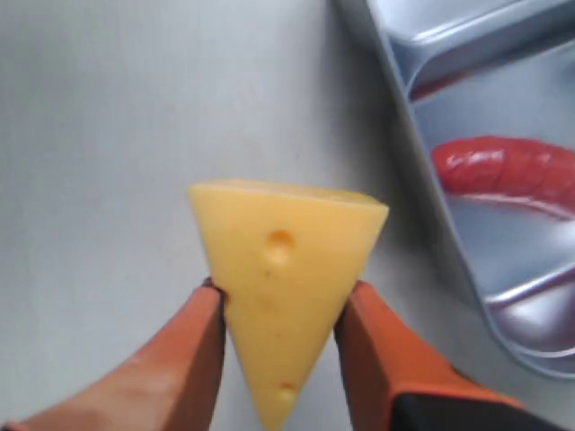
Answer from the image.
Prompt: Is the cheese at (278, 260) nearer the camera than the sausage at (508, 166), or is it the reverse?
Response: The cheese.

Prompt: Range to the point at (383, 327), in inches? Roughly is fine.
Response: Around 4 inches.

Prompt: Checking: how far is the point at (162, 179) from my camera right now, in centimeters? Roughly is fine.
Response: Around 20 centimeters.

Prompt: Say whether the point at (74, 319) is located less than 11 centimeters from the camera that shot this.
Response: No.

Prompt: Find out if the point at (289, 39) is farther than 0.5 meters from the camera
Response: No.

